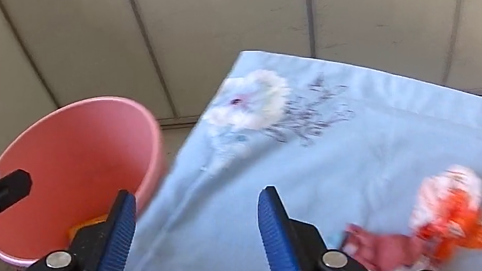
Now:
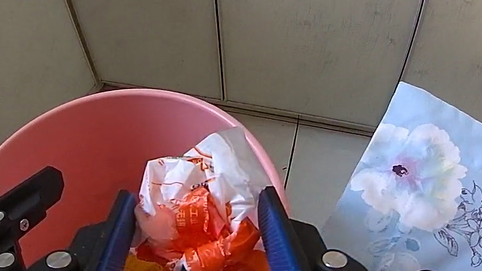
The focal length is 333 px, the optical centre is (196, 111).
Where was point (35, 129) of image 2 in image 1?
[22, 139]
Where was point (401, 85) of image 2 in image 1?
[243, 53]
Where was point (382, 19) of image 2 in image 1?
[279, 13]
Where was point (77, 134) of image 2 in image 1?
[50, 139]
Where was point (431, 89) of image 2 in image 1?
[345, 58]
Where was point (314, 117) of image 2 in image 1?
hidden
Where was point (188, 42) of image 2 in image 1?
[134, 75]
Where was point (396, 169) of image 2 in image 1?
[233, 102]
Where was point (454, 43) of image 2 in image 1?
[348, 13]
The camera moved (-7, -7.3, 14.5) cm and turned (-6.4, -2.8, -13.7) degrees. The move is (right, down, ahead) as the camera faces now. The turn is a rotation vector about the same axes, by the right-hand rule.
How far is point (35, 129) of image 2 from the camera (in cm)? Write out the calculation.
Match in image 1: (22, 139)
Lens distortion: too large to triangulate
Depth ~ 24.6 cm
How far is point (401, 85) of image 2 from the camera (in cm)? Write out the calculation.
Match in image 1: (243, 53)
Lens distortion: too large to triangulate
Depth ~ 22.7 cm
